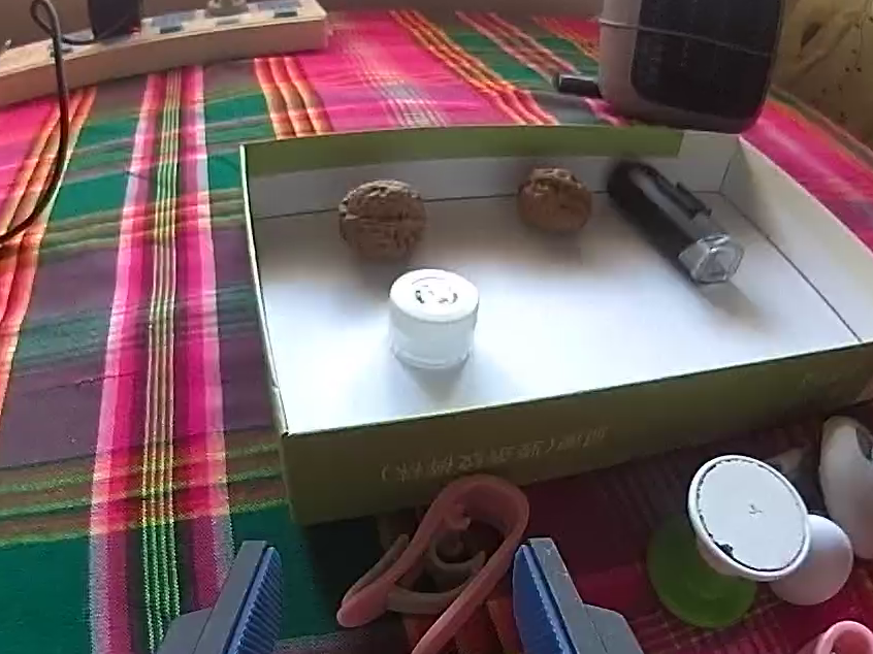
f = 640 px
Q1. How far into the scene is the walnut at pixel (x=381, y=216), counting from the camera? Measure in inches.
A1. Depth: 8.3 inches.

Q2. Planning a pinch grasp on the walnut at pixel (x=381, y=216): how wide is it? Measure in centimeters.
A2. The walnut at pixel (x=381, y=216): about 3.0 centimeters.

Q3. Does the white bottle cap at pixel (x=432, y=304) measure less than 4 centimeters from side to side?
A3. Yes

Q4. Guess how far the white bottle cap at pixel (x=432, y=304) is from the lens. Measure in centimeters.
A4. I'd estimate 18.4 centimeters.

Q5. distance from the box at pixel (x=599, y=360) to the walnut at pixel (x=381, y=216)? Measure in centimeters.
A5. roughly 8.8 centimeters

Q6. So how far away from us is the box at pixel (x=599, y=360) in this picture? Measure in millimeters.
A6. The box at pixel (x=599, y=360) sits about 200 millimeters away.

